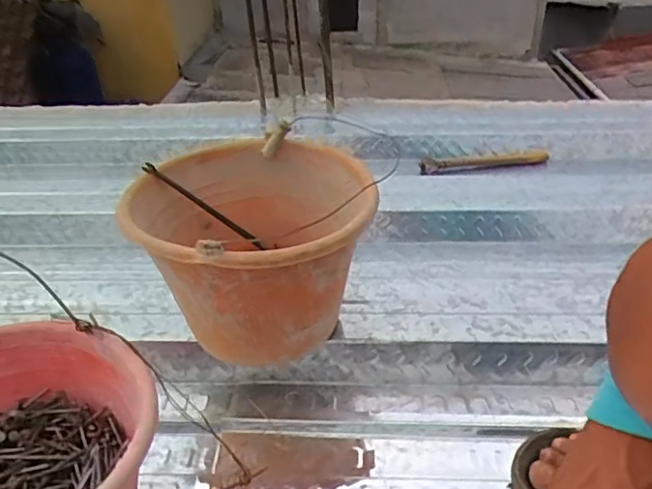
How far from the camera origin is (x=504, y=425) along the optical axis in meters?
0.66

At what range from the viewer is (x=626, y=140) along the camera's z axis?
1.29 meters

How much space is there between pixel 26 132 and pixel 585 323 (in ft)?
4.52

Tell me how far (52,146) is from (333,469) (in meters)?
1.13

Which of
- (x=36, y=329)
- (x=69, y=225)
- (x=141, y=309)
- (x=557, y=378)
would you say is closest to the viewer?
(x=36, y=329)

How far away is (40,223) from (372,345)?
27.95 inches

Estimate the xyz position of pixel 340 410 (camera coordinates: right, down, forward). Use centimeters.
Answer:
(1.7, 19.9, 68.5)

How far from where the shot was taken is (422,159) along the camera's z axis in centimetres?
124.5

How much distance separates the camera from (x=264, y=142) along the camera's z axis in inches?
29.07

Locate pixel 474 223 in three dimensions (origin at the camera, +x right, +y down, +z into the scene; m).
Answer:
(0.257, -0.036, 0.988)

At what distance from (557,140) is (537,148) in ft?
0.18

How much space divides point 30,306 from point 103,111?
112.2cm

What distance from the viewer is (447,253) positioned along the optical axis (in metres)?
0.96

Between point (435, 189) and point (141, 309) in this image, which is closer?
point (141, 309)

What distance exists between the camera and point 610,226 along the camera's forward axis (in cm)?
97.2

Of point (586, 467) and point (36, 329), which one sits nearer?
point (586, 467)

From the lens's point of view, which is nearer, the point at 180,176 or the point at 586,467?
the point at 586,467

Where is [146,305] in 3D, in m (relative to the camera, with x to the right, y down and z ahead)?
(-0.252, 0.086, 0.800)

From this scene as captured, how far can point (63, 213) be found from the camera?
1069 millimetres

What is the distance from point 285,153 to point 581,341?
0.44 m

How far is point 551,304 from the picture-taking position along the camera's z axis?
766mm

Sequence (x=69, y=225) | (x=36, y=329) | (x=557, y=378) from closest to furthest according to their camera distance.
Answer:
(x=36, y=329) < (x=557, y=378) < (x=69, y=225)

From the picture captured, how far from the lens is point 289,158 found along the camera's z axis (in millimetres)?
744
